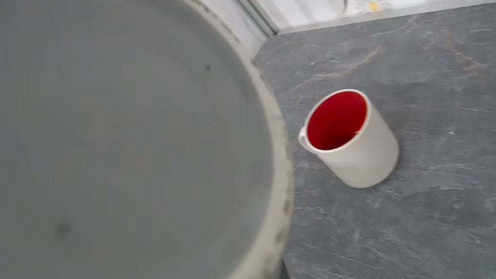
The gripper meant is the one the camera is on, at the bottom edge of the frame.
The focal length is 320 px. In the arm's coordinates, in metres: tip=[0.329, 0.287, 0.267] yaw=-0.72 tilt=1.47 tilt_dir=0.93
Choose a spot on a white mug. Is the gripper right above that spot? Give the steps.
White mug: at (364, 162)
Where the gripper would land: below the picture
Gap right in the picture: about -0.005 m
Gap up in the picture: about 0.202 m
Picture right, in the arm's axes = (cos(yaw), sin(yaw)) = (cos(-0.72), sin(-0.72)) = (0.752, -0.659)
Picture up, in the arm's axes = (-sin(yaw), cos(yaw)) = (0.659, 0.752)
Move = gap right * picture right + gap up * picture up = -0.005 * (0.752, -0.659) + 0.202 * (0.659, 0.752) = (0.129, 0.155) m
Goal = tip + move = (0.329, 0.287) + (0.129, 0.155) = (0.458, 0.442) m
Length of the move = sqrt(0.129^2 + 0.155^2) = 0.202 m
Lined up (within 0.02 m)? 0.202 >= 0.02, so no
